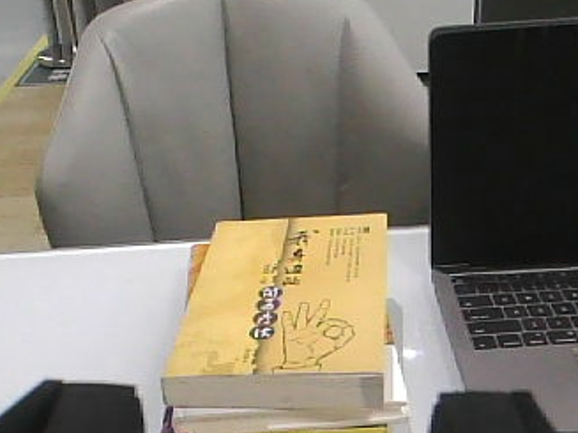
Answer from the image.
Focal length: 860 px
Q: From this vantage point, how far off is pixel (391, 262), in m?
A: 0.785 m
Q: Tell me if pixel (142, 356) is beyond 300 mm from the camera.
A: yes
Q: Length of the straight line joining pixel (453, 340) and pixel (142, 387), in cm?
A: 23.9 cm
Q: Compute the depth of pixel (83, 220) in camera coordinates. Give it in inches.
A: 38.7 in
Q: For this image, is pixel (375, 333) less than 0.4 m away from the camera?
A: no
